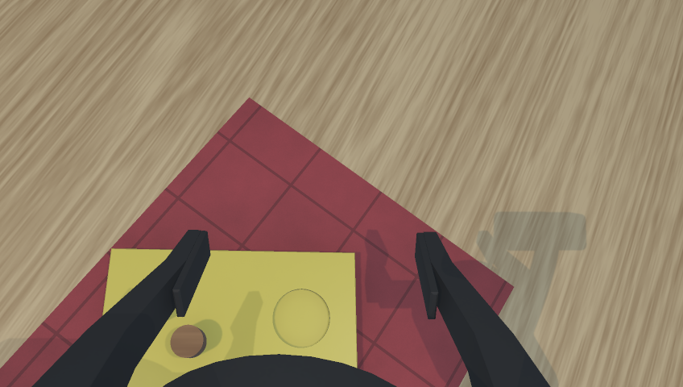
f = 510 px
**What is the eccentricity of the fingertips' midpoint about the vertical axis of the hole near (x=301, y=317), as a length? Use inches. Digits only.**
0.5

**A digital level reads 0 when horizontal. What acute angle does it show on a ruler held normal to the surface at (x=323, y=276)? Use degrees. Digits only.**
90

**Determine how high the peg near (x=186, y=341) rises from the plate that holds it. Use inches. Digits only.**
0.8

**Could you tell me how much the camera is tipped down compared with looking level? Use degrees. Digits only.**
70

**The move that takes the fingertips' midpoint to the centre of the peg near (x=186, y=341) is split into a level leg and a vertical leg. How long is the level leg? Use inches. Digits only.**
2.5

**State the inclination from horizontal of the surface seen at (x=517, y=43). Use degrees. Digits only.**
0

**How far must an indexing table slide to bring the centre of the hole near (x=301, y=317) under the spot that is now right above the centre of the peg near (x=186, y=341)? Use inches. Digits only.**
2.8

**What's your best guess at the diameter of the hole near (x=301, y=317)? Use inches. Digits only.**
1.5

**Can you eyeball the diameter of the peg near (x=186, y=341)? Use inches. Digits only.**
0.7

